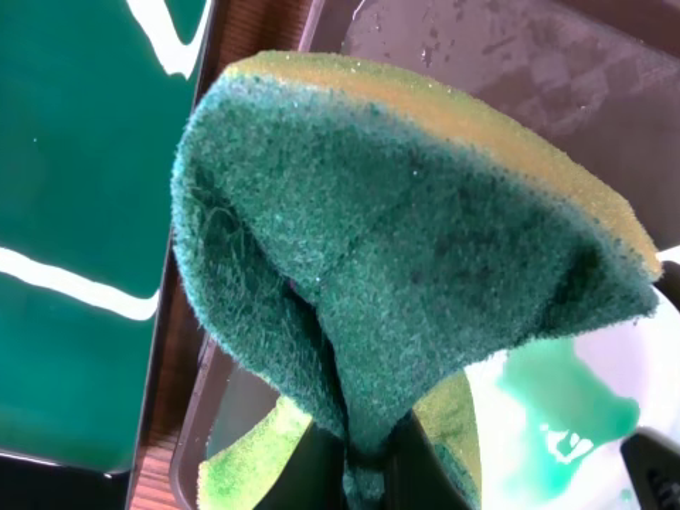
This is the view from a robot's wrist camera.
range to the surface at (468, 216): 59 mm
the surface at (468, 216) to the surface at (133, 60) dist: 156 mm
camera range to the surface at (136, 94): 173 mm
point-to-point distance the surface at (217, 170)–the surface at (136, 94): 133 mm
